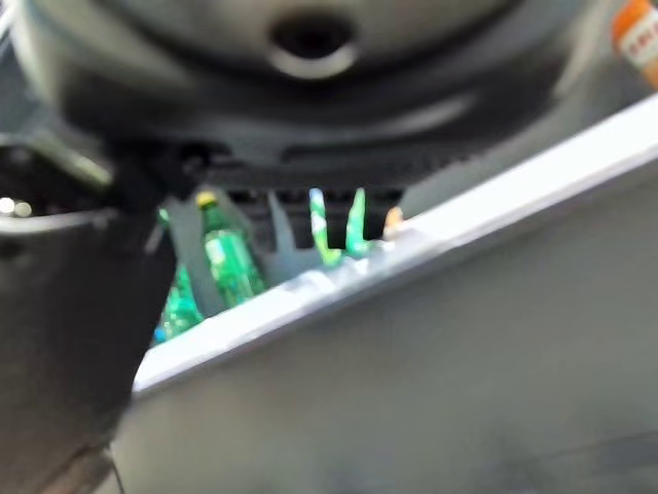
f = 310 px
Prompt: For the spot at pixel [24, 54] and the spot at pixel [381, 369], whose distance to the camera is larger?
Response: the spot at pixel [381, 369]

Prompt: What distance separates the spot at pixel [527, 383] from the camera? Use cm.
Response: 38.0 centimeters

Prompt: The spot at pixel [298, 139] or the spot at pixel [211, 226], which one's closer?
Response: the spot at pixel [298, 139]

Prompt: At what distance from the camera does the spot at pixel [351, 338] appear? Use cm.
Response: 48.2 centimeters

Prompt: what depth is the spot at pixel [469, 409] at
Use cm.
Response: 40.9 centimeters

Prompt: Distance from the spot at pixel [298, 139] to the spot at pixel [351, 338]? Use cm.
Response: 44.8 centimeters

Prompt: what is distance between the spot at pixel [527, 383] and the spot at pixel [469, 409]
Use cm.
Response: 7.9 centimeters

